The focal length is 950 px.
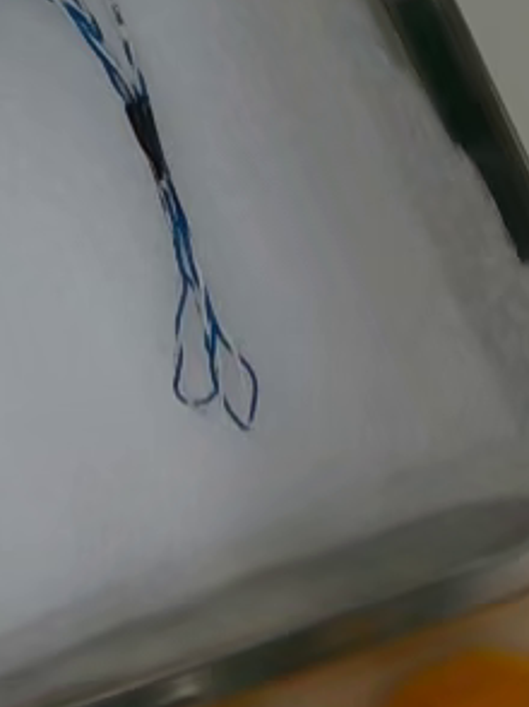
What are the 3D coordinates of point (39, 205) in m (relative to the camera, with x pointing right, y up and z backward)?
(-0.054, 0.036, -0.224)

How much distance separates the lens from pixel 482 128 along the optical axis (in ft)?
0.606

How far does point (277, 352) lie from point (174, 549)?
0.194 ft

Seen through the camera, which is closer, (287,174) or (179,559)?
(287,174)

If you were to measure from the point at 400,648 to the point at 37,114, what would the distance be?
16.5 centimetres

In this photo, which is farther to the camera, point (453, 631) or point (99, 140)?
point (453, 631)

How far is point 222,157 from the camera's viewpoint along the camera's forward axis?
0.218 meters

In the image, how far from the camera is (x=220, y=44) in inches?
8.30

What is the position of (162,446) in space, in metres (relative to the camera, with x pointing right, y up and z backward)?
(-0.026, -0.023, -0.239)

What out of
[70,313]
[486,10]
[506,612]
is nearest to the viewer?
[486,10]

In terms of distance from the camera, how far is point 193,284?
0.227 meters

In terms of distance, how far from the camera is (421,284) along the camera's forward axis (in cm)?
22.3

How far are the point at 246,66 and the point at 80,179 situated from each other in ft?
0.154

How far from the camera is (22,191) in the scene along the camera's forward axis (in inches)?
8.79

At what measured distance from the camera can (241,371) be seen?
0.761 feet

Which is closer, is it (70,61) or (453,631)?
(70,61)

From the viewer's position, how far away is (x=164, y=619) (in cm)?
24.5

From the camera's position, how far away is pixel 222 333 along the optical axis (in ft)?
0.753

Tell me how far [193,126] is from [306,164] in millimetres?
27

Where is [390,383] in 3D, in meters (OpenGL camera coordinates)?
(0.029, -0.007, -0.230)

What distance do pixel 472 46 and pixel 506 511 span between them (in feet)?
0.344

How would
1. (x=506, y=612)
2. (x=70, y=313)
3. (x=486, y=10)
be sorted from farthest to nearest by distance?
1. (x=506, y=612)
2. (x=70, y=313)
3. (x=486, y=10)

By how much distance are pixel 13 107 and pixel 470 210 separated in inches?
4.26
